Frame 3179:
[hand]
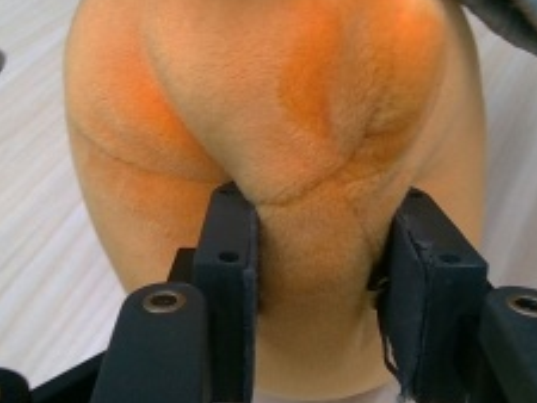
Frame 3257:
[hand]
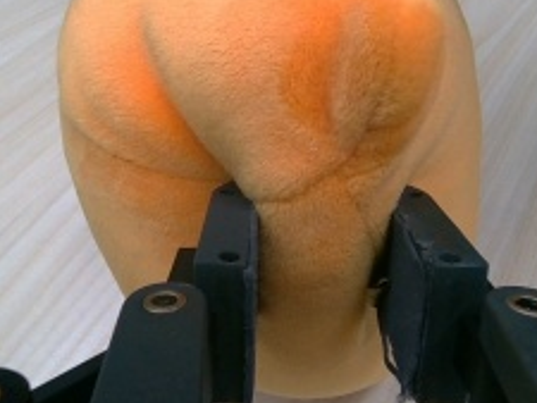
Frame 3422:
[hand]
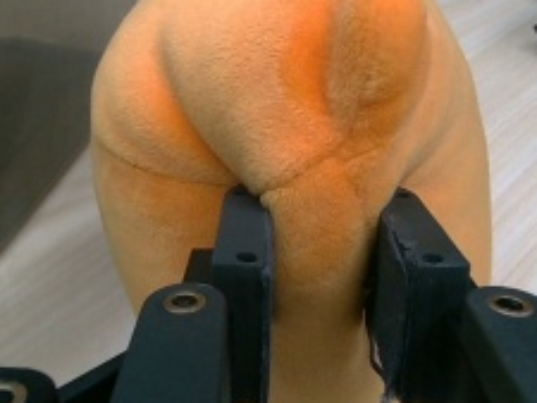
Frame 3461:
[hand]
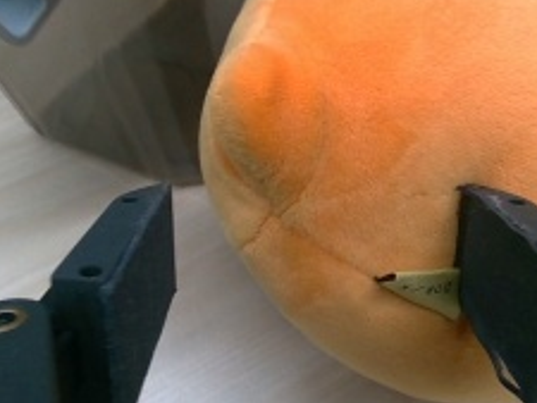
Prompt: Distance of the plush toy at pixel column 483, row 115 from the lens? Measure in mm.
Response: 103 mm from the camera.

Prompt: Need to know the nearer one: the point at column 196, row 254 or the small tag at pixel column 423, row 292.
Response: Closer: the small tag at pixel column 423, row 292

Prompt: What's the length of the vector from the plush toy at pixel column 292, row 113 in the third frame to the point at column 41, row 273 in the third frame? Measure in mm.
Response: It's about 179 mm.

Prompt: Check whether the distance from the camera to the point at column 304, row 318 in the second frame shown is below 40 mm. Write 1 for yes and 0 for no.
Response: 0

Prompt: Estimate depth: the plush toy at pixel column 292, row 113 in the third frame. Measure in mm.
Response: Roughly 85 mm from the viewpoint.

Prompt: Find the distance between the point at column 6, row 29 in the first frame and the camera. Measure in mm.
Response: Approximately 352 mm.

